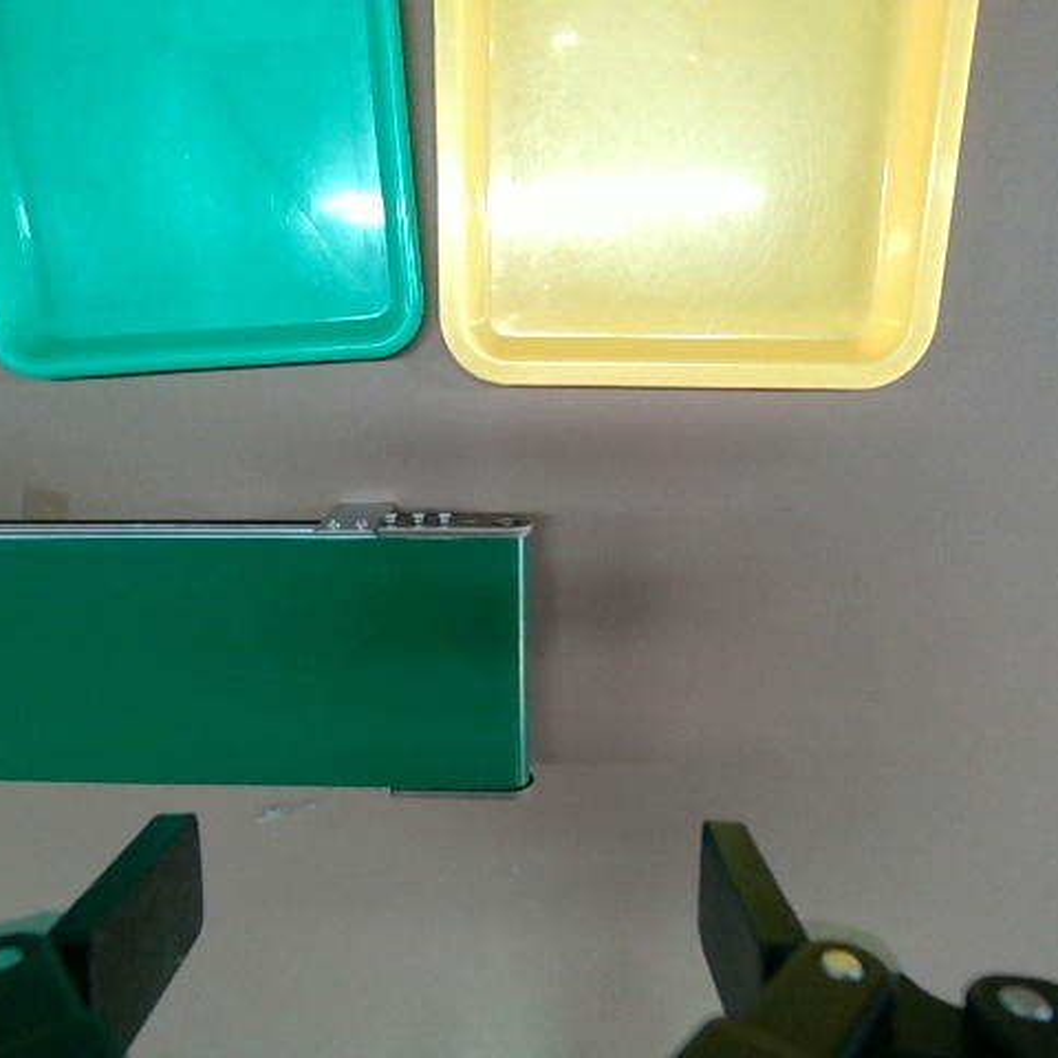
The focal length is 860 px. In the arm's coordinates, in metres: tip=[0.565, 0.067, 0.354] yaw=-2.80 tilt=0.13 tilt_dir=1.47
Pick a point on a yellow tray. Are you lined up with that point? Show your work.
Yellow tray: at (697, 192)
Spot straight below the gripper: (523, 495)
Offset right in the image ≈ 0.097 m
Offset up in the image ≈ 0.168 m
Image right, in the arm's axes = (cos(yaw), sin(yaw)) = (cos(-2.80), sin(-2.80)) = (-0.942, -0.335)
Image up, in the arm's axes = (-sin(yaw), cos(yaw)) = (0.335, -0.942)
Move = offset right · image right + offset up · image up = 0.097 · (-0.942, -0.335) + 0.168 · (0.335, -0.942) = (-0.035, -0.191) m
New position = tip + move = (0.565, 0.067) + (-0.035, -0.191) = (0.530, -0.124) m
Distance to move = √((-0.035)² + (-0.191)²) = 0.194 m
Lined up (within 0.02 m)? 0.194 ≥ 0.02, so no
